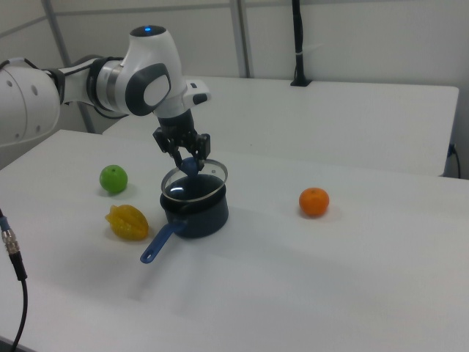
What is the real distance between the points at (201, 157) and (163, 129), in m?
0.112
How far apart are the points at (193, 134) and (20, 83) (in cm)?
44.1
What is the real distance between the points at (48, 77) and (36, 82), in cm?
3.5
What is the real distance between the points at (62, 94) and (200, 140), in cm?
30.9
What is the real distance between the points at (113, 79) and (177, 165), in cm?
32.9
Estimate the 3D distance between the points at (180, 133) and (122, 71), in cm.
21.2
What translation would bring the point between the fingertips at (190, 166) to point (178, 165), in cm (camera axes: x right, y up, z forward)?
-2.9, 0.2, 0.3
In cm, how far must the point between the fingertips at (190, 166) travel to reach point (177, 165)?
3.1
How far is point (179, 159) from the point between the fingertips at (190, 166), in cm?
3.1
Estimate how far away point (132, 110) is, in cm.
82.0
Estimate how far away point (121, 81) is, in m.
0.800
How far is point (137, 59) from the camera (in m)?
0.815
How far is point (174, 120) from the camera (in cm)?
94.9
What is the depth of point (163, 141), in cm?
105.5
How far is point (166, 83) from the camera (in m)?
0.851
